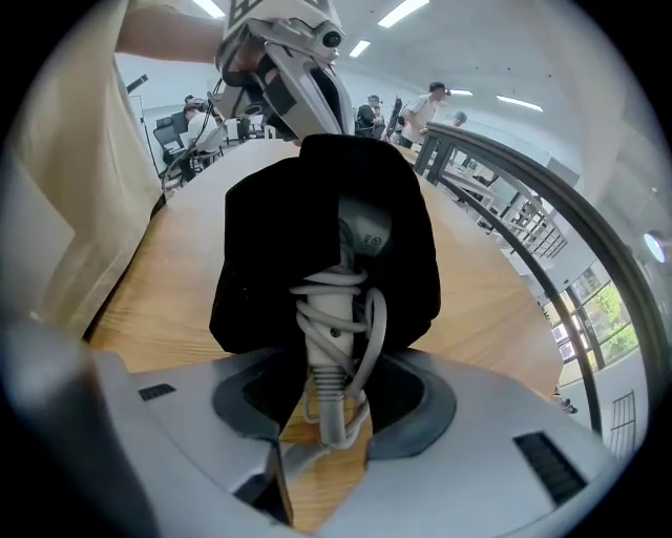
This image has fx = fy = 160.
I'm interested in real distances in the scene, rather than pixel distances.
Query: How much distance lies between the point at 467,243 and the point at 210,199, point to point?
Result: 52.2 centimetres
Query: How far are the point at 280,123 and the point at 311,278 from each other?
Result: 15.8 centimetres
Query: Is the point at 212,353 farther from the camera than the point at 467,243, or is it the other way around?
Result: the point at 467,243
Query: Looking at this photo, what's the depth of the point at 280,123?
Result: 12.2 centimetres
